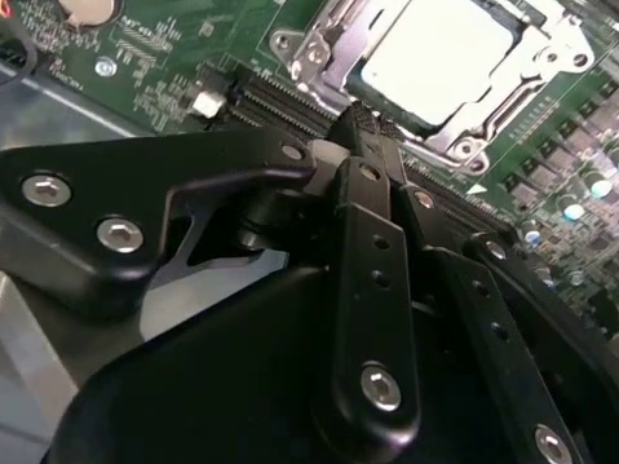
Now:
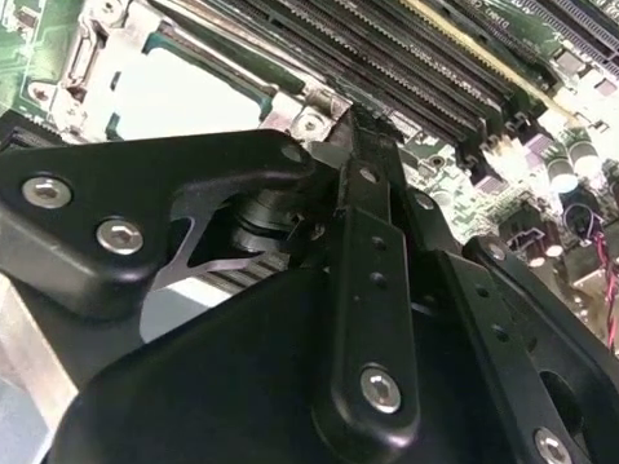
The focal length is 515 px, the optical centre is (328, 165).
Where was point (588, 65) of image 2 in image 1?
out of view
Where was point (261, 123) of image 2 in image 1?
[508, 56]
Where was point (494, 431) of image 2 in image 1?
on the gripper
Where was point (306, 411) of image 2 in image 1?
on the gripper
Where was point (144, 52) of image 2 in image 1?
out of view
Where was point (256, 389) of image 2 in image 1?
on the gripper
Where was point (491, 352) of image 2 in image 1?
on the gripper
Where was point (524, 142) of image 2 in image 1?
out of view
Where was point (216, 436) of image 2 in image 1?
on the gripper
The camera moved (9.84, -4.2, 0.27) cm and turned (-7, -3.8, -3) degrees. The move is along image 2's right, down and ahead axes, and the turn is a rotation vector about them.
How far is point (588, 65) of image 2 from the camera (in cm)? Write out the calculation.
Same point in image 1: out of view, so can't triangulate
Depth by eye ≈ 14.5 cm
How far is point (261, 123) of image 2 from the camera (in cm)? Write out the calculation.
Same point in image 1: (508, 56)
Lens distortion: small
Without the rotation = (508, 56) rotated by (7, 3.8, 3) degrees = (562, -5)
Disparity in x = 562 - 261 = 301 px
Pixels from centre = 562 - 328 = 234 px
Depth = (focal length × move right - pixels from centre × move ahead) / disparity = (515 × 9.84 - 234 × 0.27) / 301 = (5067.6 - 63.18) / 301 = 5004.42 / 301 = 16.6 cm
